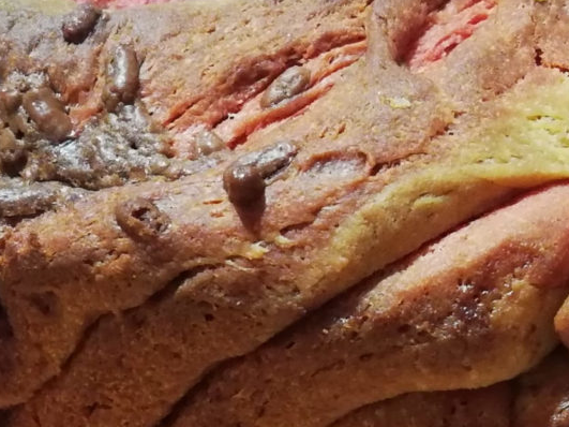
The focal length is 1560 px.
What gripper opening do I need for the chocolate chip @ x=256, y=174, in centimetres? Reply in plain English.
The width of the chocolate chip @ x=256, y=174 is 0.6 cm.
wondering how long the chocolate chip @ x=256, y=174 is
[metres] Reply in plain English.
The physical length of the chocolate chip @ x=256, y=174 comes to roughly 0.011 m.
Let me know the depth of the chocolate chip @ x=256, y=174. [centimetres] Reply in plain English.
Along the camera's viewing axis, the chocolate chip @ x=256, y=174 is 20.4 cm out.
